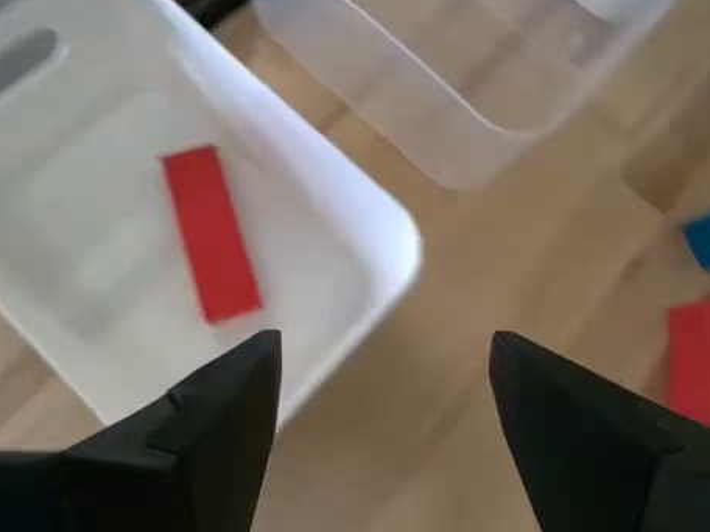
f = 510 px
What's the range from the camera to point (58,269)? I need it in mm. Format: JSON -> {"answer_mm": 253}
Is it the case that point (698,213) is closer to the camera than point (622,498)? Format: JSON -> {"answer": false}
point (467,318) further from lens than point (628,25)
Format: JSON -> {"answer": false}
